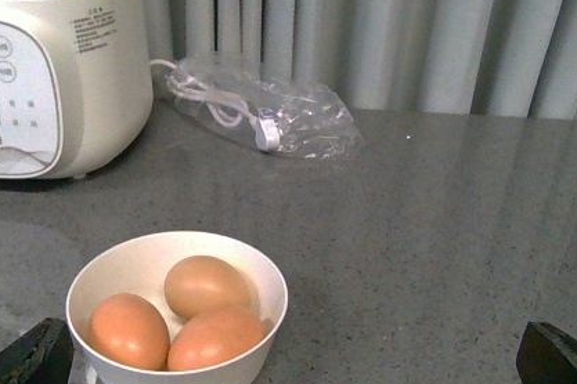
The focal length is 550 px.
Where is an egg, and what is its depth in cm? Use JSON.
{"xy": [126, 330], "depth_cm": 28.4}
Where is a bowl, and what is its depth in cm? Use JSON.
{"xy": [133, 267], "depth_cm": 34.3}
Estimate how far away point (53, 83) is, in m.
0.425
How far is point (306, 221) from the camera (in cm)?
46.3
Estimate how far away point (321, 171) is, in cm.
54.6
